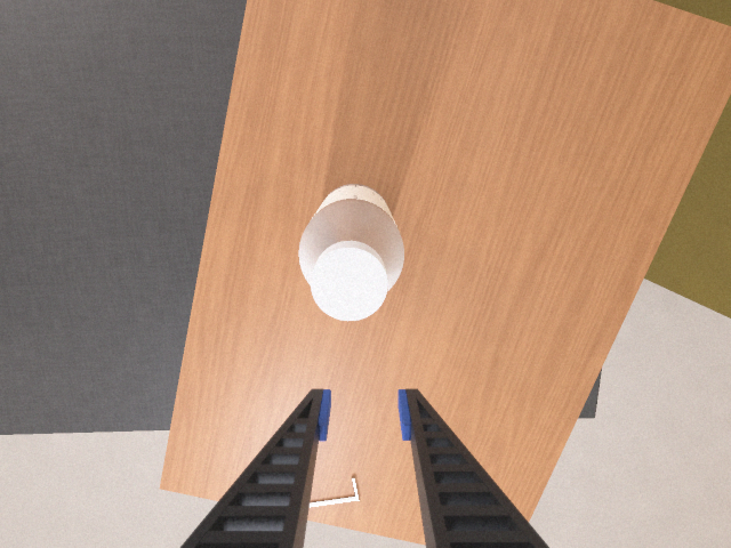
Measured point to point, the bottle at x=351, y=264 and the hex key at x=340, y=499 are 30 cm apart.
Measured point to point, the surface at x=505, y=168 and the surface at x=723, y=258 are 50 cm apart.
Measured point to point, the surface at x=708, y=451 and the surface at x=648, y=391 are 28 cm apart.
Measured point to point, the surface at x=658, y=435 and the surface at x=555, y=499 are 33 cm apart.
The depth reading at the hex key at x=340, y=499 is 39 cm.
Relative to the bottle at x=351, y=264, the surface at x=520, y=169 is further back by 15 cm.
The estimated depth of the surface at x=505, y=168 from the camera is 32 cm.
